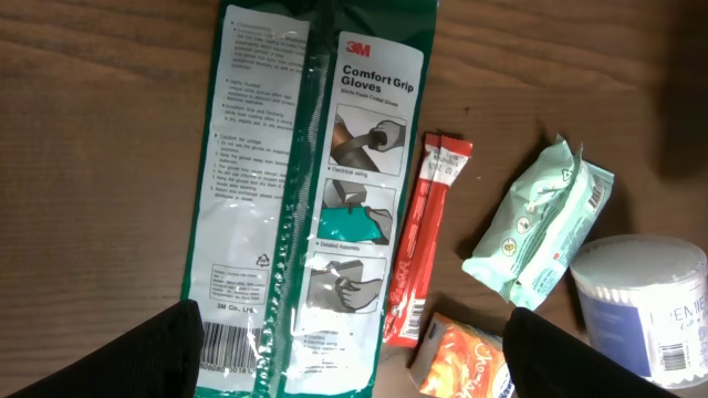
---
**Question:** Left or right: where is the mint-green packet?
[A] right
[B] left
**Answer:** [A] right

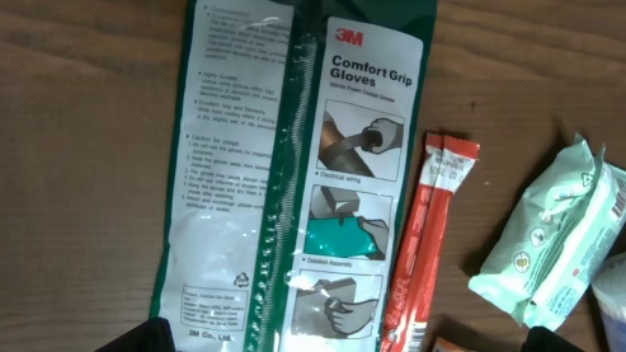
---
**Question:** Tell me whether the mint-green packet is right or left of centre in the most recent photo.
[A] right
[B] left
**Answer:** [A] right

